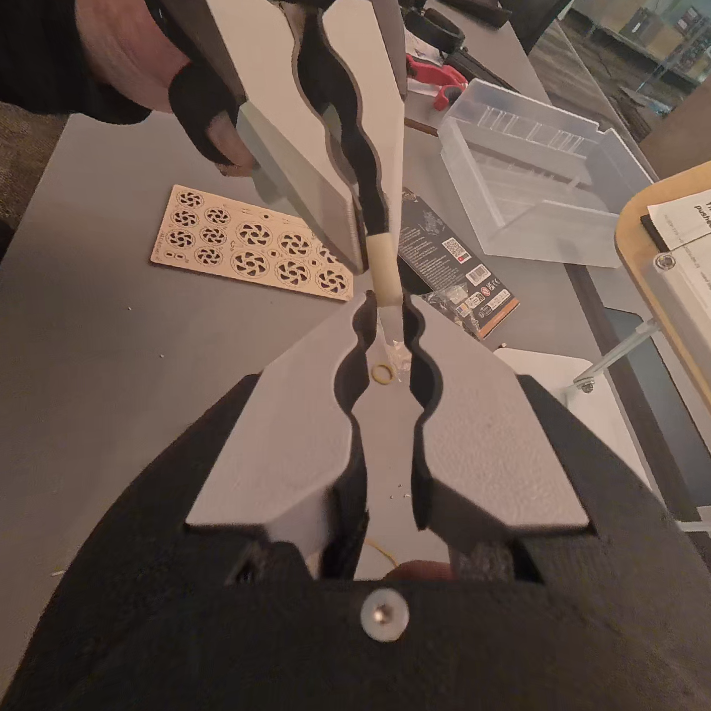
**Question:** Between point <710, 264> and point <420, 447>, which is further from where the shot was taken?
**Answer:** point <710, 264>

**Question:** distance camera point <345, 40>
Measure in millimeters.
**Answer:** 144

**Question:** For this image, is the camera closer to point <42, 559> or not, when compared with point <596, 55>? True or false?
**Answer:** True

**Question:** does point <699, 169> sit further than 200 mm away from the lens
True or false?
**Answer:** True

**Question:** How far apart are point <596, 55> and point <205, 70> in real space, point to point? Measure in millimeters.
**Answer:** 5334

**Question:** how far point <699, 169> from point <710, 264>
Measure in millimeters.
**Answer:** 86

